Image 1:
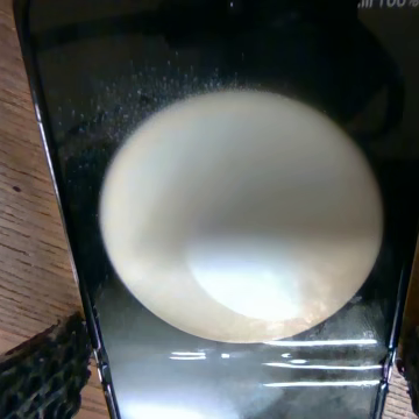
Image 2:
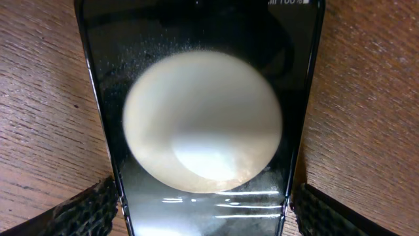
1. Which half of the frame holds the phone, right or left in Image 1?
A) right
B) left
B
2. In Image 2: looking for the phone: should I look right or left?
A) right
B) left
B
